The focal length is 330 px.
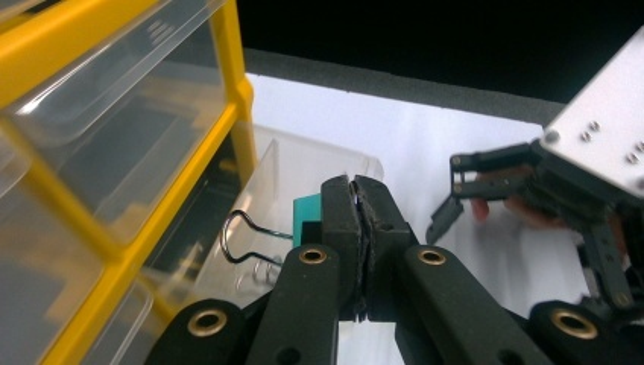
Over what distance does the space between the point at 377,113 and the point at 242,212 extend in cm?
25.1

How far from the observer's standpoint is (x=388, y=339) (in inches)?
9.72

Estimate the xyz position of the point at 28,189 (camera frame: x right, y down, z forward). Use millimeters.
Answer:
(-91, 2, 102)

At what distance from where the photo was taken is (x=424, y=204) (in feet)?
1.063

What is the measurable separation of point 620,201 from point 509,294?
0.115 meters

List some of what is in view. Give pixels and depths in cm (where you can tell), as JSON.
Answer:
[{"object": "drawer", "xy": [319, 155], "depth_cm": 23.3}, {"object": "organizer", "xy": [228, 75], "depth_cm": 20.3}, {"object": "teal binder clip", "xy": [306, 210]}]

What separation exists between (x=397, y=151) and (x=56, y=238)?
31.2 centimetres

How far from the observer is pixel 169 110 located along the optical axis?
16.0 cm

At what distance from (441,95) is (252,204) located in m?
1.182

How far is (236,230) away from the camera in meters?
0.205

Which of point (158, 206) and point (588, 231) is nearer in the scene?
point (158, 206)

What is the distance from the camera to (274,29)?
4.357ft

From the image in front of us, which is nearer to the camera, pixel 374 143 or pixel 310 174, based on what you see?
pixel 310 174

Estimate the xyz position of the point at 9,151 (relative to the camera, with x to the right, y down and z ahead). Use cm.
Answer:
(-8.4, -0.8, 8.8)

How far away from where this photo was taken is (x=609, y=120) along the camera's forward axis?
0.173 m

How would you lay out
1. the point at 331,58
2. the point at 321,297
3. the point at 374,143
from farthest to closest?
the point at 331,58
the point at 374,143
the point at 321,297

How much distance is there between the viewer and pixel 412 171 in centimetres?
35.0

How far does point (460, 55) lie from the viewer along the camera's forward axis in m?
1.140
